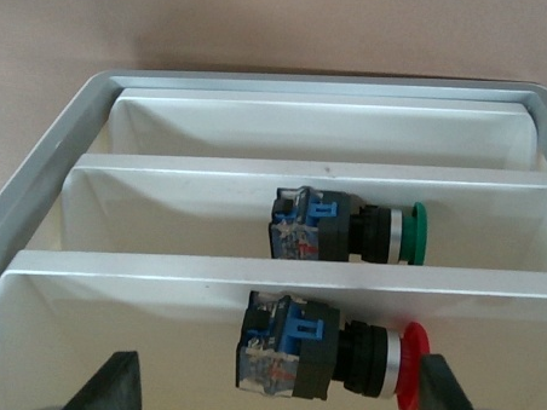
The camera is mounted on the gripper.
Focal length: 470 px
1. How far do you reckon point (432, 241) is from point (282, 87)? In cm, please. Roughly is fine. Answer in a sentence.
As the crow flies, point (432, 241) to point (282, 87) is 13 centimeters.
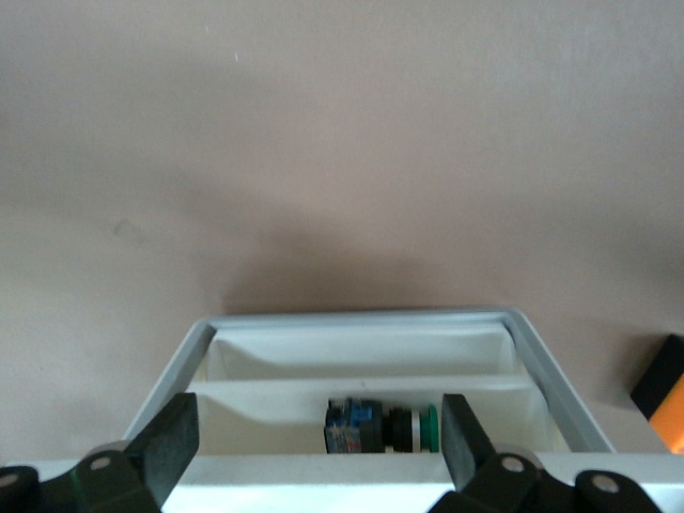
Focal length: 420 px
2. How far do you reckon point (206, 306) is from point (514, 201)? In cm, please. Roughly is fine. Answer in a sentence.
As the crow flies, point (206, 306) to point (514, 201) is 28 centimeters.
